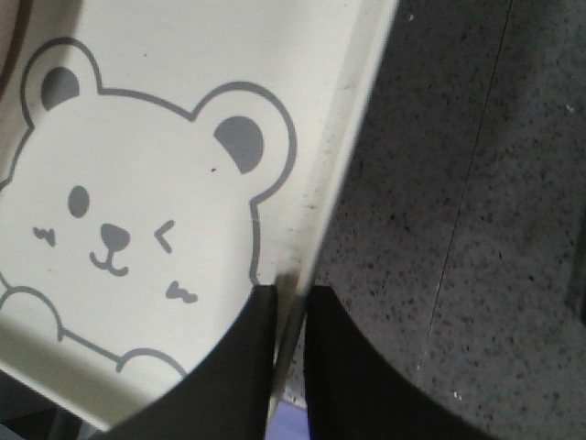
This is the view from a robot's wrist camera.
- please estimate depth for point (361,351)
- about 8cm
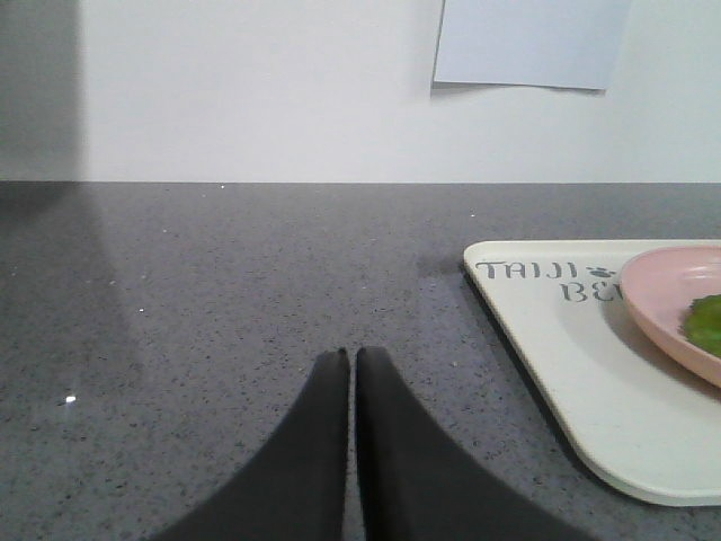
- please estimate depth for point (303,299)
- about 39cm
